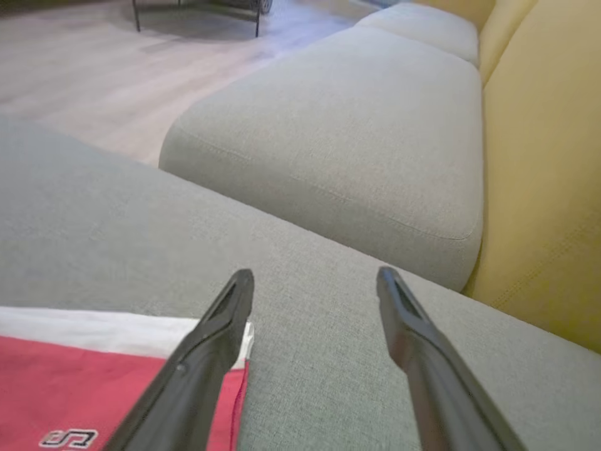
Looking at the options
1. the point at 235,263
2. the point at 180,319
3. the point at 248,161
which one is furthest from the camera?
the point at 248,161

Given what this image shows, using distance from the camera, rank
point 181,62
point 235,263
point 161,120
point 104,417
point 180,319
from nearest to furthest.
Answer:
point 104,417 → point 180,319 → point 235,263 → point 161,120 → point 181,62

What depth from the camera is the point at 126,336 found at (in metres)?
0.236

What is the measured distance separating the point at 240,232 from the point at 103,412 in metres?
0.190

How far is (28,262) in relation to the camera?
280mm

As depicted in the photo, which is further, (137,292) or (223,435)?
(137,292)

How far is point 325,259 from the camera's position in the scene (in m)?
0.341

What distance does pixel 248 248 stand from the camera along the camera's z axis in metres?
0.328

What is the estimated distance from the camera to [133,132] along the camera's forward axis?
131.3 cm

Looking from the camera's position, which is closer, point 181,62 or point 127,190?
point 127,190

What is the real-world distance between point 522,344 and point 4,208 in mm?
502

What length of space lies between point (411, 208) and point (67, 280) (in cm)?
38.2

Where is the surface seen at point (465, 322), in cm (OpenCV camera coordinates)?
(16.1, 9.4, 28.9)

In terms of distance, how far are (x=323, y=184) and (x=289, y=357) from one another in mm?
238

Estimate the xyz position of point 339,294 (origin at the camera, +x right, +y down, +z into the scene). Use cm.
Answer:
(4.0, 7.1, 30.9)

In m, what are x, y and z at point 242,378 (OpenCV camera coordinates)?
(-0.041, 0.109, 0.214)

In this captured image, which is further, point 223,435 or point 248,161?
point 248,161

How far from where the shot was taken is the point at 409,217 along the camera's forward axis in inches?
15.75

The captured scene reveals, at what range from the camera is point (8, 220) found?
279mm

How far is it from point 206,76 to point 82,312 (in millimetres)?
1894

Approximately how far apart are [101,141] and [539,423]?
146.5cm

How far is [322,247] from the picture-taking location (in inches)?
13.54

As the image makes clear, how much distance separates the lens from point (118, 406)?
18.5 cm
